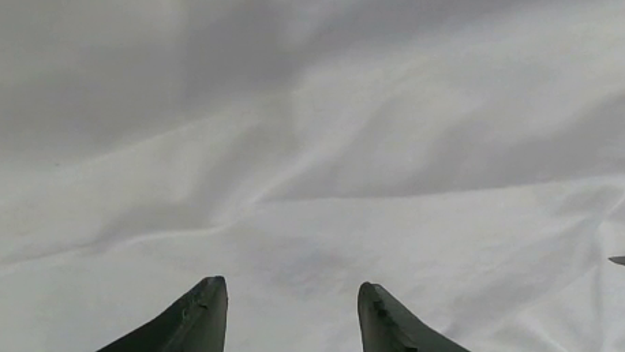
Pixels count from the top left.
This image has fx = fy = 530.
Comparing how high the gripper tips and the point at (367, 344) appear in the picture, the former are higher.
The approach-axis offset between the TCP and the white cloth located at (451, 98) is 76 millimetres.
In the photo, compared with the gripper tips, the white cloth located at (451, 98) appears higher.
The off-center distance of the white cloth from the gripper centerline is 56 millimetres to the right.
